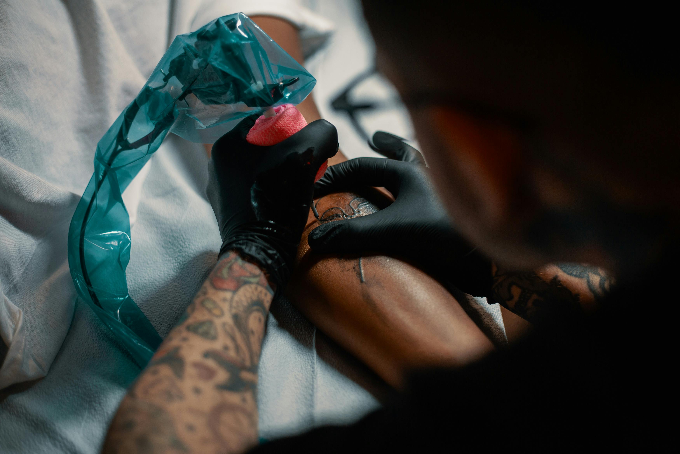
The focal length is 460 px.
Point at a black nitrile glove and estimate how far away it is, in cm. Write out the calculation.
Position in the image: (401, 218)
Edges: (329, 167), (489, 286)
Size in pixels = sqrt((489 - 329)^2 + (286 - 167)^2) = 199 px
Actual size: about 18.1 cm
Distance = focal length * actual size / size in pixels = 460 * 18.1 / 199 = 41.8 cm
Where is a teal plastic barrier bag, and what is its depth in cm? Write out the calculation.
Position in the image: (187, 111)
Edges: (81, 296), (250, 21)
Size in pixels = sqrt((250 - 81)^2 + (296 - 21)^2) = 323 px
Actual size: about 27.6 cm
Distance = focal length * actual size / size in pixels = 460 * 27.6 / 323 = 39.3 cm
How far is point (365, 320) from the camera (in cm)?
38.5
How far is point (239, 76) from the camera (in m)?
0.37
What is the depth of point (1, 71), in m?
0.45
